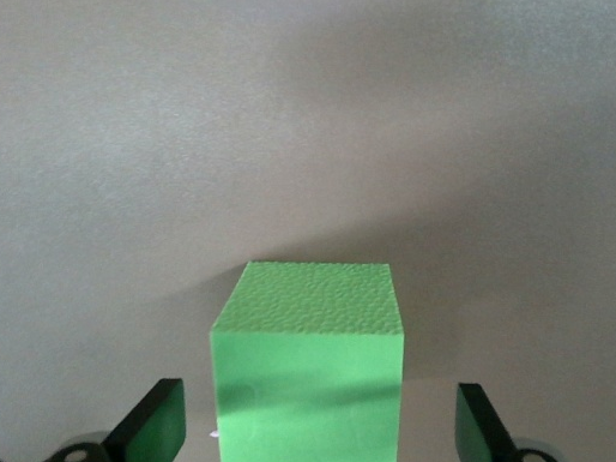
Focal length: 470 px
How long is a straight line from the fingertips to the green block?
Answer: 3.5 centimeters
